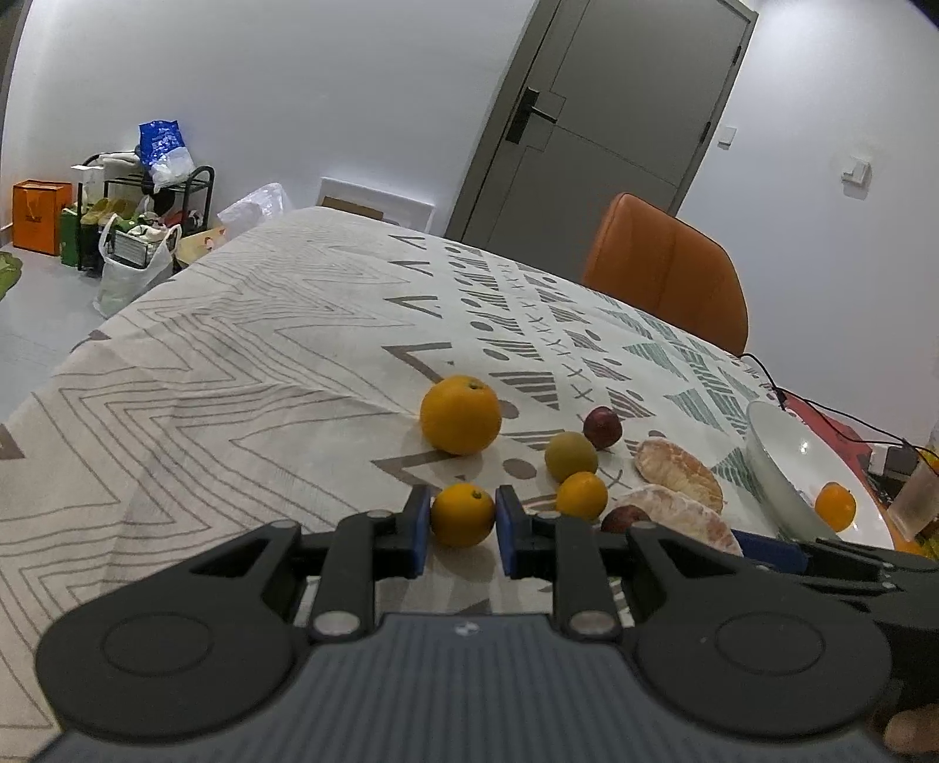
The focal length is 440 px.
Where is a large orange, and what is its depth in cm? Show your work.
Pixel: (461, 419)
Edges: (419, 415), (500, 415)
Apparent span = 500 − 419 = 81 px
Physical span ≈ 3.7 cm
Distance from the camera = focal length × physical span / apparent span = 440 × 3.7 / 81 = 20.1 cm
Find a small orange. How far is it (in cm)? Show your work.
Pixel: (464, 509)
Edges: (462, 482), (462, 547)
Apparent span = 547 − 482 = 65 px
Physical span ≈ 2.1 cm
Distance from the camera = focal length × physical span / apparent span = 440 × 2.1 / 65 = 14.2 cm
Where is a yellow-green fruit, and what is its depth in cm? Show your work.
Pixel: (568, 454)
Edges: (545, 463), (593, 447)
Apparent span = √((593 − 545)² + (463 − 447)²) = 51 px
Physical span ≈ 2.5 cm
Distance from the camera = focal length × physical span / apparent span = 440 × 2.5 / 51 = 21.6 cm
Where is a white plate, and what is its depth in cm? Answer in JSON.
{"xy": [790, 462], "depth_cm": 33.2}
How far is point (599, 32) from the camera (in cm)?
117.6
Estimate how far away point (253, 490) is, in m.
0.144
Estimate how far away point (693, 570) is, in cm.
7.7
